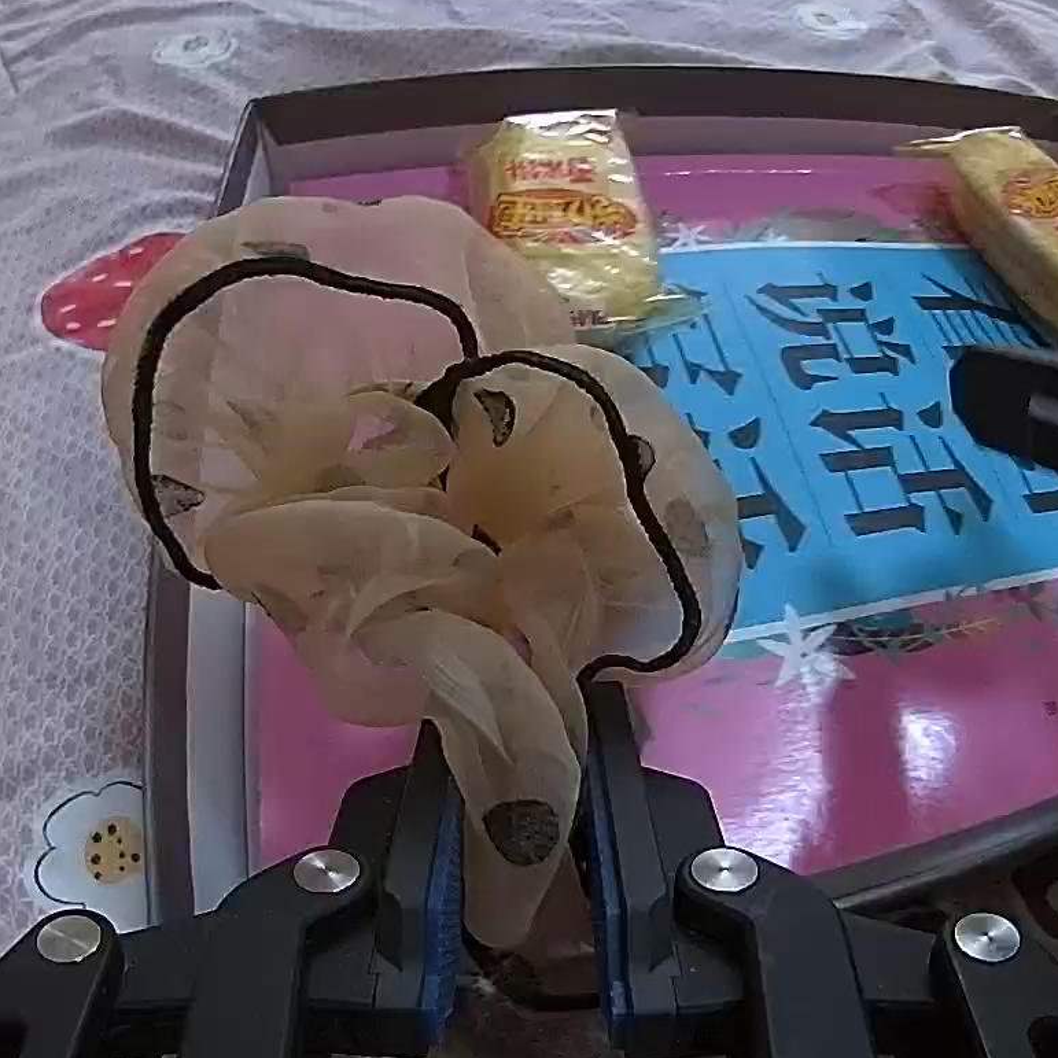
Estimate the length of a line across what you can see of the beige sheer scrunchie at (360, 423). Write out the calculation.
True size ≈ 5.7 cm
Edge pixels: (292, 640), (631, 365)
Size in pixels = √((631 - 292)² + (640 - 365)²) = 437 px
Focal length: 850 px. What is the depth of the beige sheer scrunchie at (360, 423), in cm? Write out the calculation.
Distance = focal length × true size / size in pixels = 850 × 5.7 / 437 = 11.1 cm
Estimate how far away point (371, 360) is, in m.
0.106
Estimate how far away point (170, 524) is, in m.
0.107
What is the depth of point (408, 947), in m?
0.072
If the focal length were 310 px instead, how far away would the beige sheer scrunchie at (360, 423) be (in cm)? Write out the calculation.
Distance = focal length × true size / size in pixels = 310 × 5.7 / 437 = 4.0 cm
